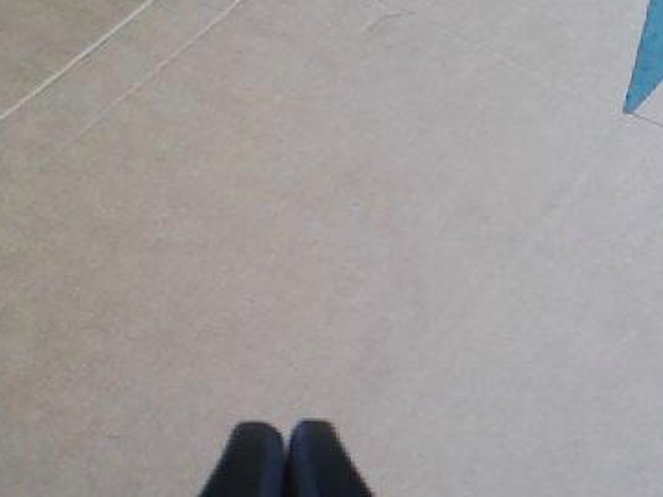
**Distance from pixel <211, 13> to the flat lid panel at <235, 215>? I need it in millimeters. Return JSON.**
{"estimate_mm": 100}

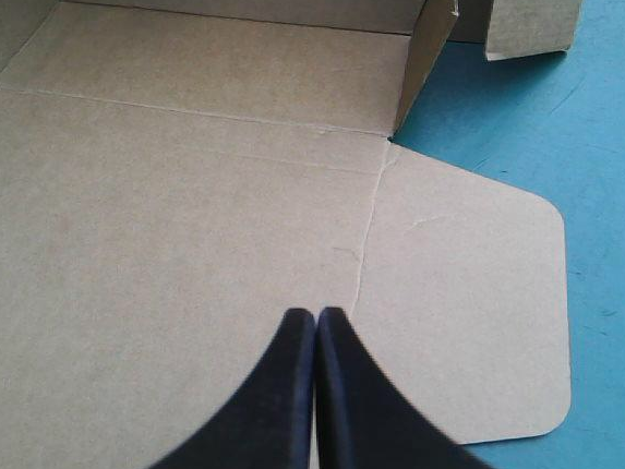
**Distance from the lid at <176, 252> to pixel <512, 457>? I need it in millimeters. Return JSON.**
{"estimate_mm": 184}

